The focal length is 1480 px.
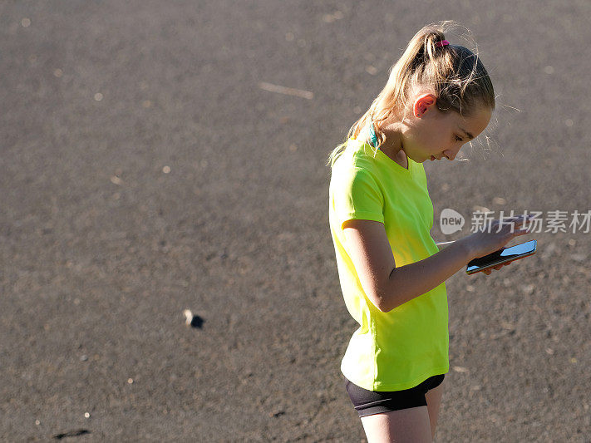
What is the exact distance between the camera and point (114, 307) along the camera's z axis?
874cm

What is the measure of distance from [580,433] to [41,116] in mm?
6852

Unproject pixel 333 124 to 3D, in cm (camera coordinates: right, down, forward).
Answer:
(32, -80, 1222)

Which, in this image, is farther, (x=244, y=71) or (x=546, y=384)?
(x=244, y=71)

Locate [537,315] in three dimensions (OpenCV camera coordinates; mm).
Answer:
(1383, 537, 8480)

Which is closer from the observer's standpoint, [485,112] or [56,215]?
[485,112]

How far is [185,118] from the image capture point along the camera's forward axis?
41.0 feet

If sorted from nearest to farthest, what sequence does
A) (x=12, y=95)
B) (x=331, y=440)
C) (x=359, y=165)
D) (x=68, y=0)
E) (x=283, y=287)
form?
(x=359, y=165), (x=331, y=440), (x=283, y=287), (x=12, y=95), (x=68, y=0)

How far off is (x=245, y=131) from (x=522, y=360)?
4.73 meters

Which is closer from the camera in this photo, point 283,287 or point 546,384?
point 546,384

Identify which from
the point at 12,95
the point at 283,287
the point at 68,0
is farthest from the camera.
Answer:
the point at 68,0

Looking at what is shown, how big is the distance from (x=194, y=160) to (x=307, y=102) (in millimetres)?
1715

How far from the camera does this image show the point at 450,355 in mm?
7998

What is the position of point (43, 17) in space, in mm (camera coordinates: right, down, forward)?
(-2663, -2153, 15673)

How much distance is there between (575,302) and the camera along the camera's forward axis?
8629mm

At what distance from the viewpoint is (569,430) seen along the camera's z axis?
7121 millimetres

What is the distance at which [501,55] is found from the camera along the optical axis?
45.6ft

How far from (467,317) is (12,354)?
257 cm

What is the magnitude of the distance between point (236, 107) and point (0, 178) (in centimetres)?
241

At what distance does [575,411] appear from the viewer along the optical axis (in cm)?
732

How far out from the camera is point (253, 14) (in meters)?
15.6

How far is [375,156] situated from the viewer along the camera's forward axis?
14.8 ft

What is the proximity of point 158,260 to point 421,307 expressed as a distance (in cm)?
486
